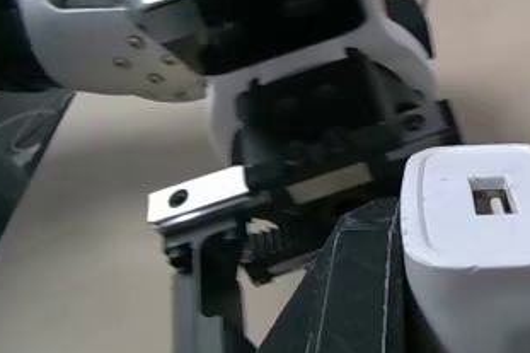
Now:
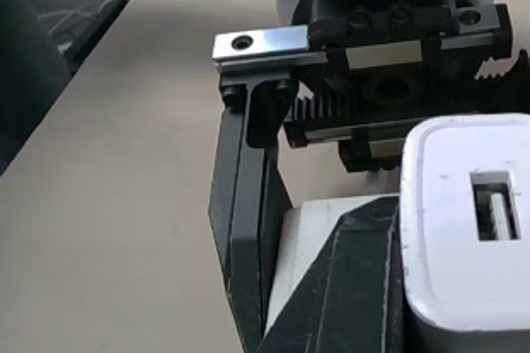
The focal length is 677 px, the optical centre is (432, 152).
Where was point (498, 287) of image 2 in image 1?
moved
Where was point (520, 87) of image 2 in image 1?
hidden
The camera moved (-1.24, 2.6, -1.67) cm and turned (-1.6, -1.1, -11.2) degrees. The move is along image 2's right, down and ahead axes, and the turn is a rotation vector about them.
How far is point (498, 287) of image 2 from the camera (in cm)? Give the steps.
In image 1: it moved, so can't triangulate
Depth ~ 7.0 cm
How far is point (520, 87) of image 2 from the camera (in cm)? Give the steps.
In image 1: hidden, so can't triangulate
Depth ~ 17.5 cm
